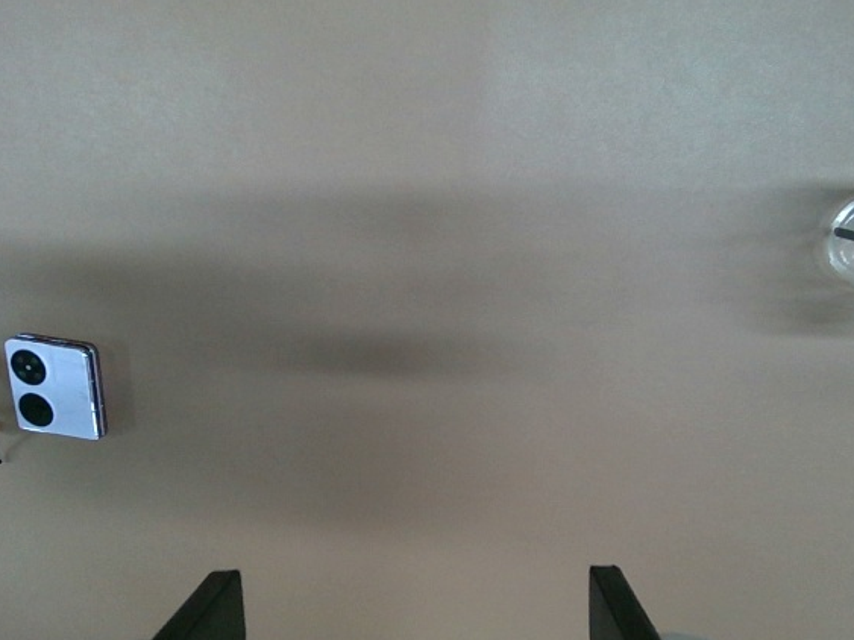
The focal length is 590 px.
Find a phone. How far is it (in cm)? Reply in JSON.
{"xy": [53, 389], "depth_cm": 49.2}
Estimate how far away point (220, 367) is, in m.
0.482
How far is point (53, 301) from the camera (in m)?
0.483
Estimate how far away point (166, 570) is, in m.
0.568
